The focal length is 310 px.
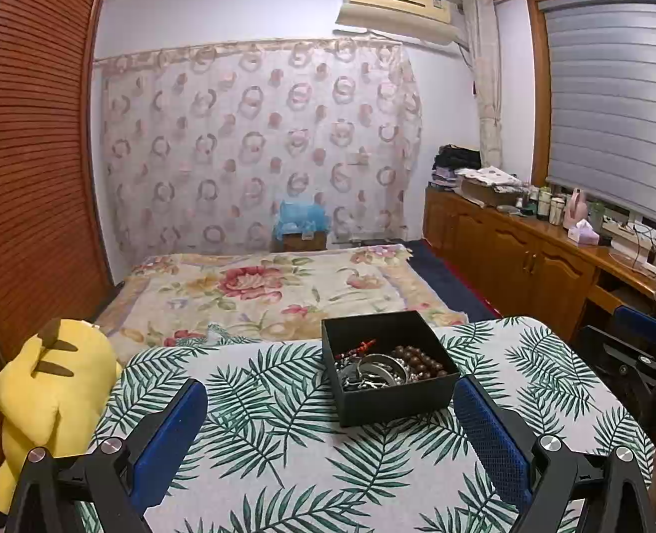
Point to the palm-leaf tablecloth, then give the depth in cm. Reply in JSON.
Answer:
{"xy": [282, 478], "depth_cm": 22.8}

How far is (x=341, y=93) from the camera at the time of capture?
1.90m

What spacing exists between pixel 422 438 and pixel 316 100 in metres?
2.10

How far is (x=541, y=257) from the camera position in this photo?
1.24m

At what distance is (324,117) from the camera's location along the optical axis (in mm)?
1951

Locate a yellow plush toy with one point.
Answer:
(47, 383)

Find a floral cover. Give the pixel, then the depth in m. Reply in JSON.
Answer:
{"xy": [262, 293], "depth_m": 1.138}

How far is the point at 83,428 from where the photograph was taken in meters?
0.37

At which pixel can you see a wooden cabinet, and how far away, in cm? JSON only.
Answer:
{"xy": [532, 263], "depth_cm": 130.4}

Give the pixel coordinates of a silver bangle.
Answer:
[374, 371]

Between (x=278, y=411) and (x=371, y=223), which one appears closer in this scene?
(x=278, y=411)

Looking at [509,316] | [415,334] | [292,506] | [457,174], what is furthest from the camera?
[457,174]

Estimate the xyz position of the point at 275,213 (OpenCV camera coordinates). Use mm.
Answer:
(-367, -378, 2131)

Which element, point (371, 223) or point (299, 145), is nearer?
point (299, 145)

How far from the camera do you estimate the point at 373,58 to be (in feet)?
5.97

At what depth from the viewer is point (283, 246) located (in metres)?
2.00

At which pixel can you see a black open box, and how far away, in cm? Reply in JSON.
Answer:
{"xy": [397, 406], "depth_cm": 28.1}

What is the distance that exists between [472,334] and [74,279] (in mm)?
1206

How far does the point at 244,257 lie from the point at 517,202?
1595 millimetres

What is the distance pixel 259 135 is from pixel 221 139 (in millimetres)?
257

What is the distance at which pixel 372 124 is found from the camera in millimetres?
2007

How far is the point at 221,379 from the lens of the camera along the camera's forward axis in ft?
1.14

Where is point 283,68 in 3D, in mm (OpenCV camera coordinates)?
(-298, -1350, 1757)
